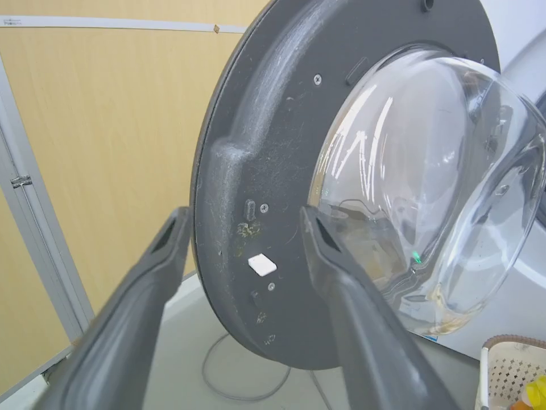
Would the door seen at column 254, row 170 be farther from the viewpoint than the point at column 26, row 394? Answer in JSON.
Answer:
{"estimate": false}
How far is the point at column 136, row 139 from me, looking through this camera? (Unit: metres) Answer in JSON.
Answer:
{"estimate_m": 0.643}
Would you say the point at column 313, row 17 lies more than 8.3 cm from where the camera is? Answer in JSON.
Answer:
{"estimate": true}
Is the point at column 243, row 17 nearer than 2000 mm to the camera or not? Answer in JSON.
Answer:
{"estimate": true}
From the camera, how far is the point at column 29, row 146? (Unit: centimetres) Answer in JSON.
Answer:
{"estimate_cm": 47.9}
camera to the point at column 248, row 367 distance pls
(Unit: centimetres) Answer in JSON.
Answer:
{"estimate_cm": 67.5}
